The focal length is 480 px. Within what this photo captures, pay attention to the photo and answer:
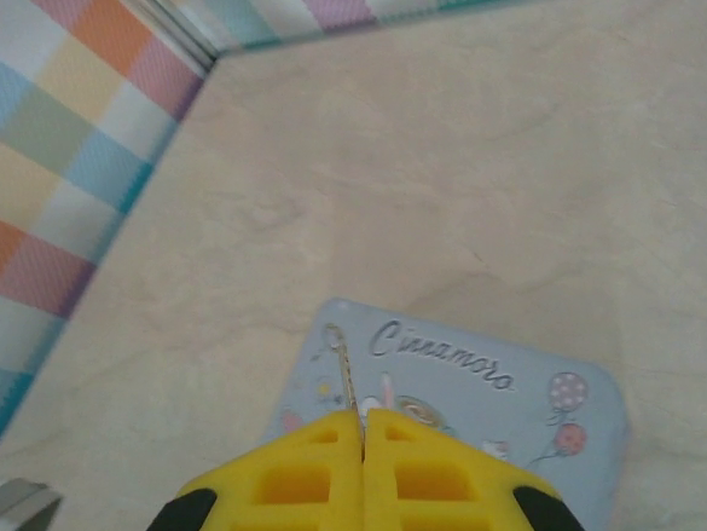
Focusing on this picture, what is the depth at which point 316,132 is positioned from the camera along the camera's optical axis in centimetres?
51.2

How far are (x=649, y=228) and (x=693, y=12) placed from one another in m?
0.179

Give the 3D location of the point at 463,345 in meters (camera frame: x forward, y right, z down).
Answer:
(0.240, 0.056, 0.040)

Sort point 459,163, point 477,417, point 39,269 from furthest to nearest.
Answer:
point 39,269, point 459,163, point 477,417

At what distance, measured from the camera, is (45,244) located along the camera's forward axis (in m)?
0.651

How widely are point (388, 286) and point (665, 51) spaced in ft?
0.864

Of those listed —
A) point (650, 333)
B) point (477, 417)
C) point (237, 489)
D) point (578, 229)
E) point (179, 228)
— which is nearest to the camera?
point (237, 489)

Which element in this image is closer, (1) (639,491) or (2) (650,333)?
(1) (639,491)

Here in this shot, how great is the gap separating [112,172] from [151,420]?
419mm

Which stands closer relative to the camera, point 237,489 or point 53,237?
point 237,489

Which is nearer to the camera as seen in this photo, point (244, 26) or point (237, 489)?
point (237, 489)

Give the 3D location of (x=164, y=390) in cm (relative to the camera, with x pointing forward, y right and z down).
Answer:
(46.1, -18.3, 12.1)

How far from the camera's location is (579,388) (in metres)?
0.205

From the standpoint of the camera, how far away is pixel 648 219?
0.293 metres

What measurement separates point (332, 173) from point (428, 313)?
0.191 m

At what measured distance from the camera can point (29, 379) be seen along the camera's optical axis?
0.663 m

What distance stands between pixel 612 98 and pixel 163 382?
18.15 inches

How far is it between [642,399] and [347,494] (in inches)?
9.89

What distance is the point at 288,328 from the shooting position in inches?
16.19

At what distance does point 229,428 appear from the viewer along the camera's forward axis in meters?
0.398

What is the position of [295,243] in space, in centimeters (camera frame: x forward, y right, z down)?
(45.3, -5.5, -2.1)

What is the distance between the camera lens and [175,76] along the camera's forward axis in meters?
0.759

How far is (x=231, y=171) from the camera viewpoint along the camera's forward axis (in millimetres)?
568
